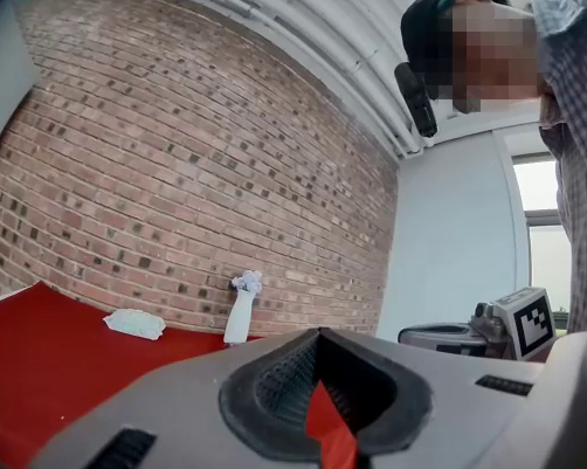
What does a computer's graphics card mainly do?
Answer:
It mainly produces the images that are shown on the screen.
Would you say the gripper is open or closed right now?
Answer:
I can't tell for certain.
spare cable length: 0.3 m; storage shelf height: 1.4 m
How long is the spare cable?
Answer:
The spare cable is 0.3 m long.
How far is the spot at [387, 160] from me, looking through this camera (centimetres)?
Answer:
157.9 centimeters
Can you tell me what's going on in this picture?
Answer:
A gripper camera looks across a table with a red covering, a white vase of pale flowers and a white object near a brick wall, while a person in a checked shirt and a cap stands at the right.
